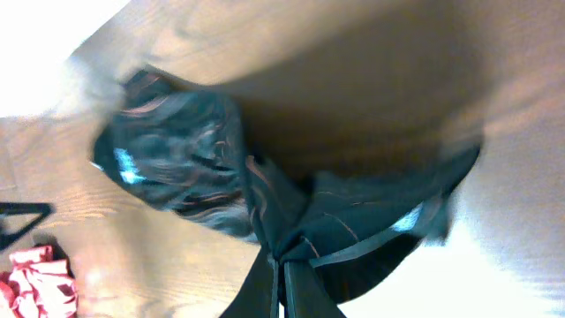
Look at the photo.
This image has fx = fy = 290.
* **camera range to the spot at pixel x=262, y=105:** 14.6 inches
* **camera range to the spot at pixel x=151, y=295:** 22.2 inches
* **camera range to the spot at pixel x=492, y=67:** 9.6 inches
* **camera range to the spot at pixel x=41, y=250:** 29.2 inches
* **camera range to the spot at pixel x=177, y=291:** 20.4 inches
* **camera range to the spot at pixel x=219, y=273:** 17.9 inches
